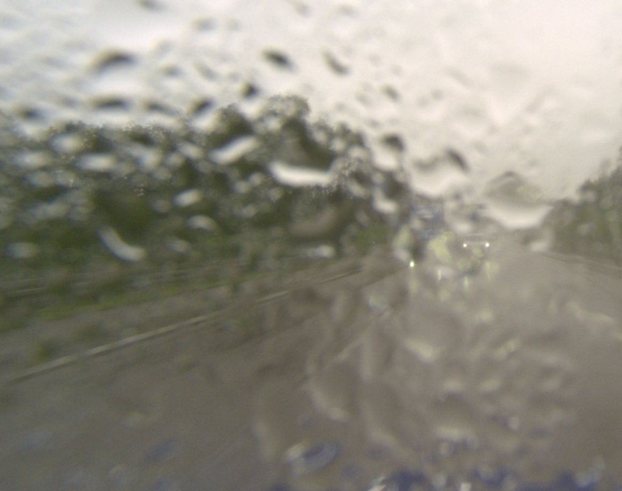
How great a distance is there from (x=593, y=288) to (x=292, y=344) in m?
8.34

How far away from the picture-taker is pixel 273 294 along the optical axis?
1606cm

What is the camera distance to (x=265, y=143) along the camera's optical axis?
66949mm

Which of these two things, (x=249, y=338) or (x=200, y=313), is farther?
(x=200, y=313)

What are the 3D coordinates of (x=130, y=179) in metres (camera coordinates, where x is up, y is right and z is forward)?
(8.58, -21.28, 73.69)

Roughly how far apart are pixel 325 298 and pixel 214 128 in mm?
59321

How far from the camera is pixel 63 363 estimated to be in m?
8.57

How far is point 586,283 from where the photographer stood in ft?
41.3

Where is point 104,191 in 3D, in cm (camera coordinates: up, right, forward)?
(692, -2420, 7391)

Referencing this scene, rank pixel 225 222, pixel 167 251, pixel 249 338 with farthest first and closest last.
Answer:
pixel 225 222 → pixel 167 251 → pixel 249 338

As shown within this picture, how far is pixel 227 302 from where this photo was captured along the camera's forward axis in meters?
14.6

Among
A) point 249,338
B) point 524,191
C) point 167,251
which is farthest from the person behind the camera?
point 167,251

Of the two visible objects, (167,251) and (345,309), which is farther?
(167,251)

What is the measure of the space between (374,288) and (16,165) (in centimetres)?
6129

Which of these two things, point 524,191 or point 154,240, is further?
point 154,240

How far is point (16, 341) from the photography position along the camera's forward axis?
1122 cm

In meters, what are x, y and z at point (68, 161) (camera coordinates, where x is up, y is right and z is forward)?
(9.24, -24.56, 64.70)

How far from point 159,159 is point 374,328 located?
66.6 meters

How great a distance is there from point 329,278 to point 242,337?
1178 cm

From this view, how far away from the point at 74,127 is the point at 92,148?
17.0 m

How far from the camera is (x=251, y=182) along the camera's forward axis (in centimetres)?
6268

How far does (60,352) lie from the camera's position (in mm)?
9571

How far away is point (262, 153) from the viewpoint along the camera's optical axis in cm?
6566
